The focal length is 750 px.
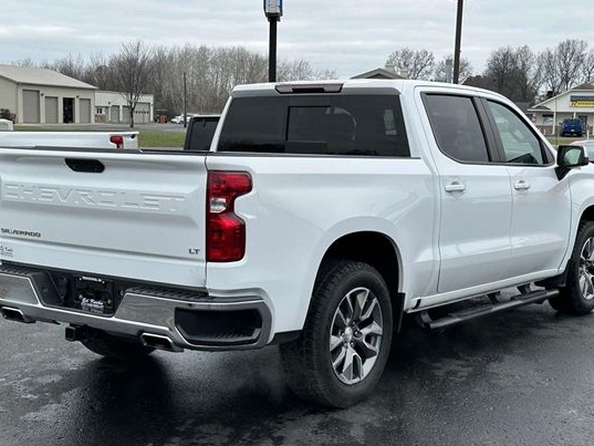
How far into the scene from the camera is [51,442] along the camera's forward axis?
4.05m

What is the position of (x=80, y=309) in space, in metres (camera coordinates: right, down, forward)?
(-1.21, 0.48, 4.22)

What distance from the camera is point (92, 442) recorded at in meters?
4.05

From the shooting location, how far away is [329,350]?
14.3 feet

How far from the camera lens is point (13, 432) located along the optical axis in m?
4.19

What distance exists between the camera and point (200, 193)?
372 cm

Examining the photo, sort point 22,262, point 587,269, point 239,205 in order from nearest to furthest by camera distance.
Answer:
point 239,205 → point 22,262 → point 587,269

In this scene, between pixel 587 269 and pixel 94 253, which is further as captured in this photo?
pixel 587 269

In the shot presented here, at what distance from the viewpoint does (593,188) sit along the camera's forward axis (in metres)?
6.93

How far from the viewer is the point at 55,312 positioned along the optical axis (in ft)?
13.9

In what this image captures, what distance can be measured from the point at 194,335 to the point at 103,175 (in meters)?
1.03

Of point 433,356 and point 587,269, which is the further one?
point 587,269

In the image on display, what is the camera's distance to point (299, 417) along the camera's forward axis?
14.5 feet

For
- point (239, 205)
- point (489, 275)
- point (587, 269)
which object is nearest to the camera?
point (239, 205)

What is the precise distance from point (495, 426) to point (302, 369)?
45.5 inches

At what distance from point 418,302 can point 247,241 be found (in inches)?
68.3

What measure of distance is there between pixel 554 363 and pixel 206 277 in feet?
10.2

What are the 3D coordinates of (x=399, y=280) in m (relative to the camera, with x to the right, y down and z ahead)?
(0.66, 0.37, 4.87)

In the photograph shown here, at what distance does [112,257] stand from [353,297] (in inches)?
57.1

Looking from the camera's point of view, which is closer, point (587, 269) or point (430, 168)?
point (430, 168)

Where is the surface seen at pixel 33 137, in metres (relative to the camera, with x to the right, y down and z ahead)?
(-4.59, -1.48, 13.16)

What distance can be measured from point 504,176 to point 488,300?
1418mm

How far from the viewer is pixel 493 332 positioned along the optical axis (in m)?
6.50
